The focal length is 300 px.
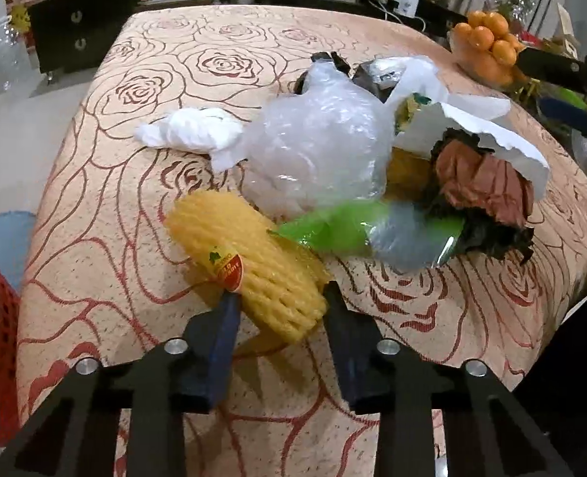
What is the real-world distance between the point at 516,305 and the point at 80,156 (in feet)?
1.017

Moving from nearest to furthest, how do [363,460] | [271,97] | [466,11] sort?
[363,460] < [271,97] < [466,11]

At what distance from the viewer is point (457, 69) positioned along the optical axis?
43.8cm

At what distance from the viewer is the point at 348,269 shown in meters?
0.150

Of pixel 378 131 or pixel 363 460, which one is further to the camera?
pixel 378 131

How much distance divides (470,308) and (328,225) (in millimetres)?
100

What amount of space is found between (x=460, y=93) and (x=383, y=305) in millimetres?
376

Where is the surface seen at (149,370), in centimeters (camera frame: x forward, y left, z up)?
(6.7, 3.8, -3.6)

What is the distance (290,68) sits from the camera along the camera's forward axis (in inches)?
11.27

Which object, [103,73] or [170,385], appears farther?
[103,73]

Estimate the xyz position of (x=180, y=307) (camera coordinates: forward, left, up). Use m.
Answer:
(0.124, 0.050, -0.031)

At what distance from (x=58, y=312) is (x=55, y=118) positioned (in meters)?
1.153

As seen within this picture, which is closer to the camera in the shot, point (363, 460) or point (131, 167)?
point (363, 460)

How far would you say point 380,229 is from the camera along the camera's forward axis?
125 millimetres

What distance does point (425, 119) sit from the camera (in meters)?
0.123

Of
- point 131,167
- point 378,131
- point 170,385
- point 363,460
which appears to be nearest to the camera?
point 170,385

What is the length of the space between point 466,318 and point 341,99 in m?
0.134

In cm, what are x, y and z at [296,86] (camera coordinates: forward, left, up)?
(21.4, -0.4, 11.9)

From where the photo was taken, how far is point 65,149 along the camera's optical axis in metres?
0.167

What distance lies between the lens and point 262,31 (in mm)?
364

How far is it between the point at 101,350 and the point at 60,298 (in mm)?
36

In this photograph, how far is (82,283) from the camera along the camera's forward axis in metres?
0.119

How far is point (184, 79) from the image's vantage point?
244 mm
